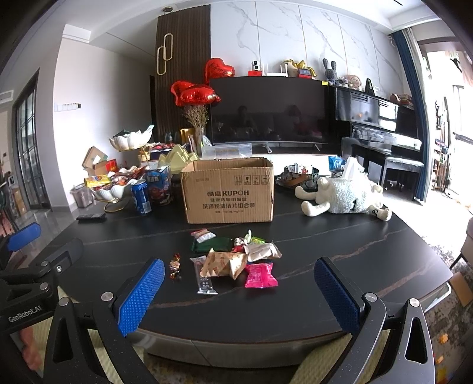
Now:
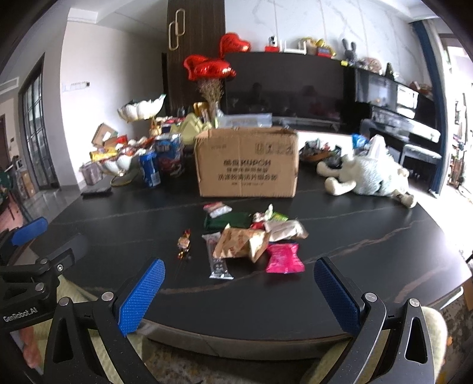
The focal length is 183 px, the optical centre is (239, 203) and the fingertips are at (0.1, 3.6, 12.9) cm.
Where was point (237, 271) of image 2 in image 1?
[220, 287]
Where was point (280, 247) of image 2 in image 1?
[257, 266]
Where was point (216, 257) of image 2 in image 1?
[203, 276]
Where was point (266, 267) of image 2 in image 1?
[244, 283]
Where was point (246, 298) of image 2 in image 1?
[229, 309]
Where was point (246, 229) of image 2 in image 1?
[227, 252]
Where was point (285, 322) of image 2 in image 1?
[263, 328]
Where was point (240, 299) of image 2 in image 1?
[224, 310]
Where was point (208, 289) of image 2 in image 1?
[196, 303]
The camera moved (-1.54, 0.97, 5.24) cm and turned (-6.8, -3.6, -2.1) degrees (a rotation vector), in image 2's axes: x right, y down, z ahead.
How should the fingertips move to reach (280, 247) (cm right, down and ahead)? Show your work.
Match in image 1: (257, 266)
Lens distortion: too large to triangulate
Depth ≈ 26.6 cm
Right of the camera ≈ 6.3 cm
Down from the camera ≈ 6.7 cm
From the fingertips = (right, down, depth) − fingertips = (6.3, 6.7, 26.6) − (0.1, 3.6, 12.9) = (6.2, 3.1, 13.7) cm
Between the fingers? no
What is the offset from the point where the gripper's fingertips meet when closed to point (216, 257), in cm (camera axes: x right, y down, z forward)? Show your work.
Match in image 1: (203, 276)
Lens distortion: small
With the camera's turn undone = (203, 276) rotated by (6.8, 3.6, 2.1) degrees = (214, 250)
Parallax in y = 250 − 257 = -7 px, too small to triangulate
Depth ≈ 27.1 cm
Right of the camera ≈ -3.5 cm
Down from the camera ≈ 8.3 cm
From the fingertips = (right, down, depth) − fingertips = (-3.5, 8.3, 27.1) − (0.1, 3.6, 12.9) = (-3.6, 4.7, 14.2) cm
Between the fingers? no
